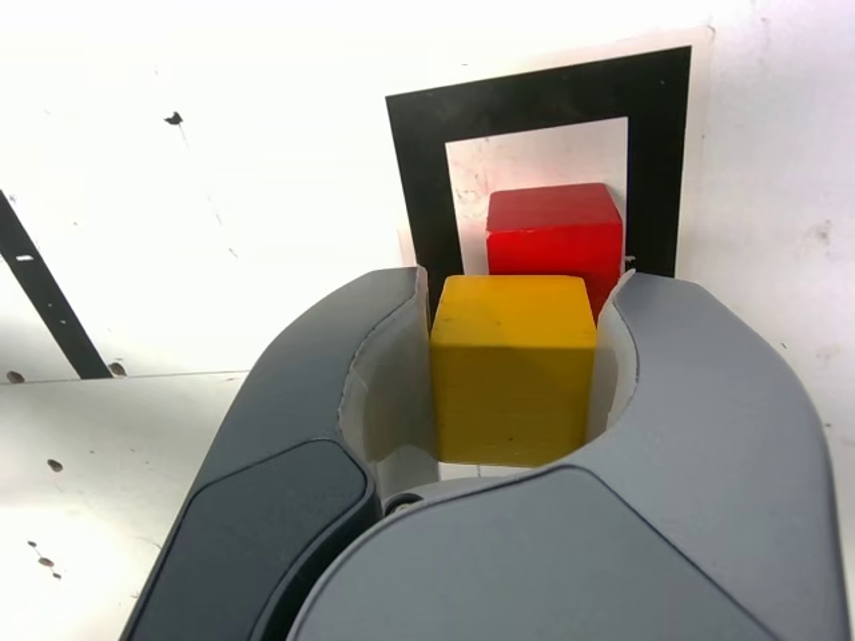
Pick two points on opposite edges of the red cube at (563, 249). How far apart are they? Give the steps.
Actual size ≈ 4.0 cm
Edges: (486, 249), (624, 249)
Apparent size = 624 - 486 = 138 px
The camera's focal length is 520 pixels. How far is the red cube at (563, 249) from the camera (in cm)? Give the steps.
Distance from the camera = focal length × actual size / apparent size = 520 × 4.0 / 138 = 15.1 cm
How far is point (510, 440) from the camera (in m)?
0.130
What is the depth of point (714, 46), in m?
0.157
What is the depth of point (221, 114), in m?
0.188
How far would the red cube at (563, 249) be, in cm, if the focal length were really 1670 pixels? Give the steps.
Distance from the camera = focal length × actual size / apparent size = 1670 × 4.0 / 138 = 48.4 cm
